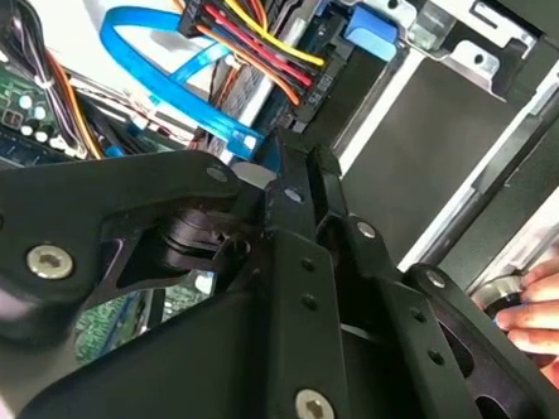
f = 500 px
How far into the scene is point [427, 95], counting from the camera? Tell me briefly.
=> Relative to the camera, point [427, 95] sits at a depth of 27.4 cm.
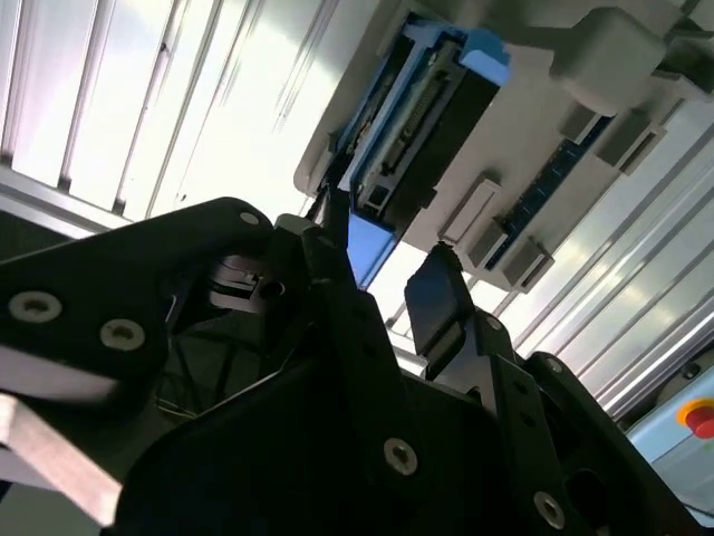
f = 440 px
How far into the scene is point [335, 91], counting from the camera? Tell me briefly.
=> Relative to the camera, point [335, 91] sits at a depth of 29.5 cm.
